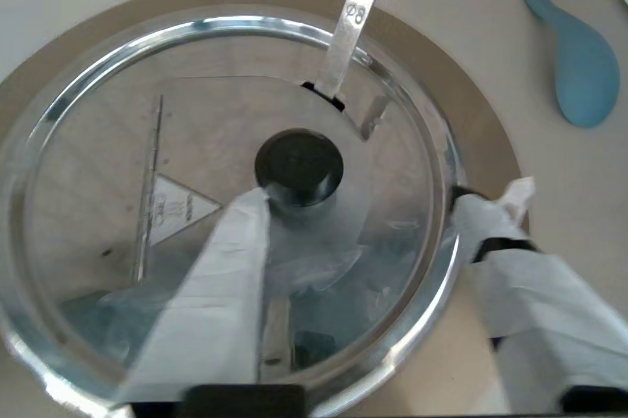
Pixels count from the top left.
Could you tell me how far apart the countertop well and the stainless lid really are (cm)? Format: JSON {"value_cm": 22.3}
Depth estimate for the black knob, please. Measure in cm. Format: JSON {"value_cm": 19.3}
